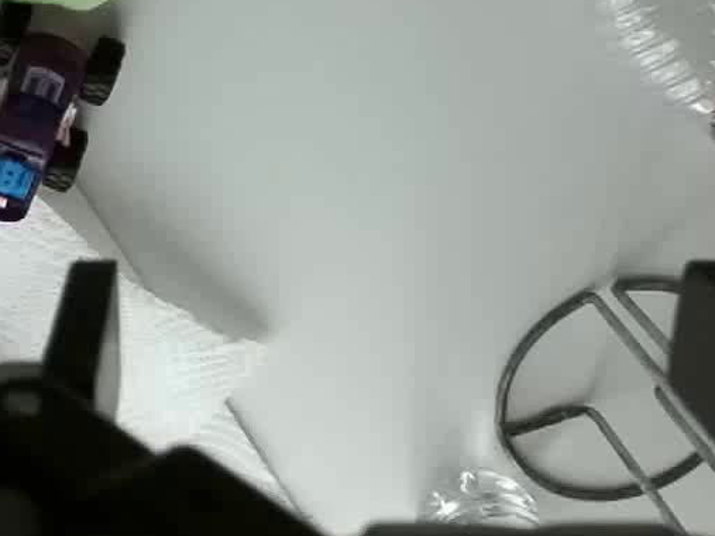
Query: Depth to the surface at <81, 296>, please. Roughly is fine. Say it as you would aloud.
Result: five inches
Query: For the log: distance between the toy truck @ <28, 117> and the surface at <408, 105>? Roughly is fine. Say it as you would aloud.
Result: six inches
Query: Which is farther away in this picture, the surface at <189, 371> or the toy truck @ <28, 117>?
Result: the surface at <189, 371>
Query: Given the surface at <260, 26> and the surface at <377, 357>, return the one closer to the camera.
Result: the surface at <260, 26>
